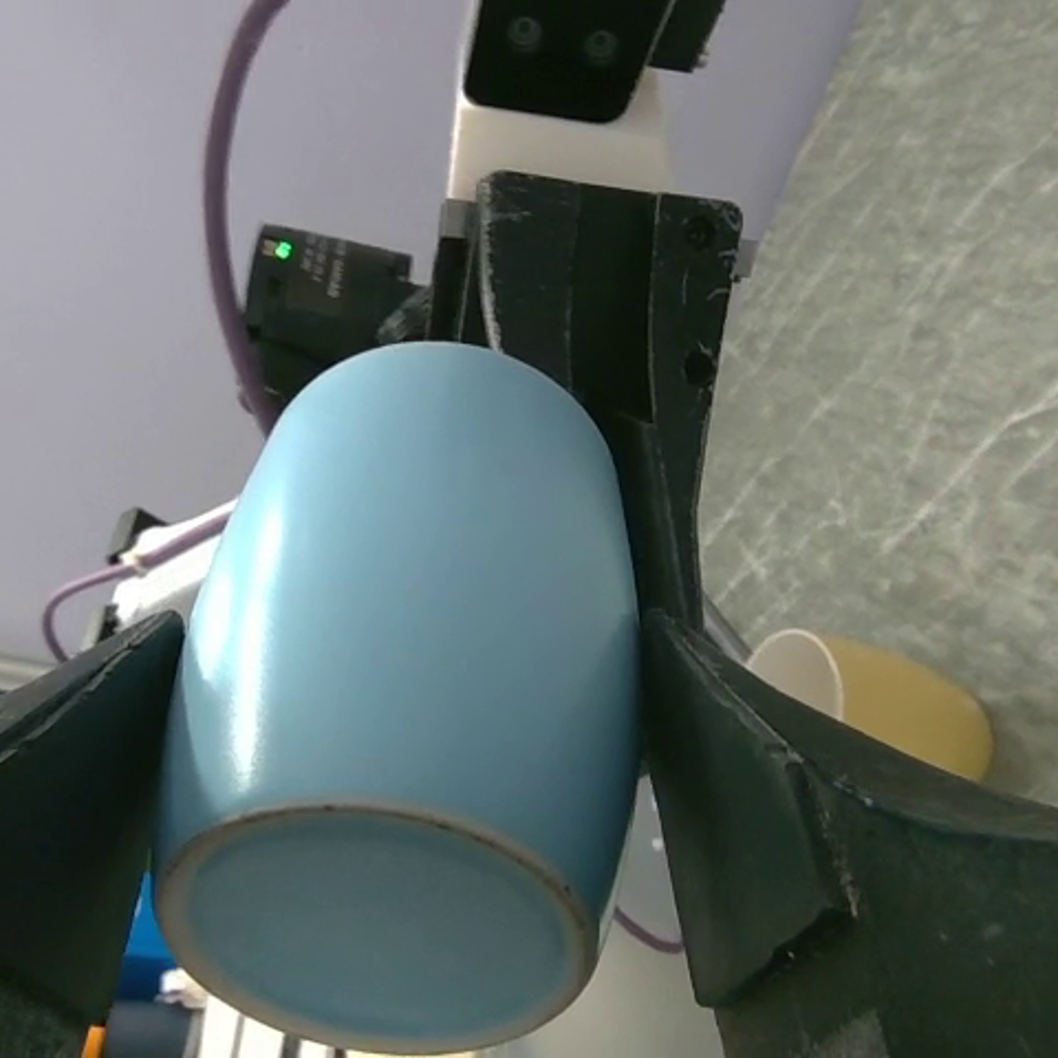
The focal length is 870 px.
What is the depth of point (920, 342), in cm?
53.7
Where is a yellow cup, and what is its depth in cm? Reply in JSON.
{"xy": [871, 688], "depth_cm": 40.2}
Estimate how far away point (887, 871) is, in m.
0.062
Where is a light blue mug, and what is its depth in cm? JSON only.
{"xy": [402, 754], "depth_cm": 10.2}
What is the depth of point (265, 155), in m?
0.696
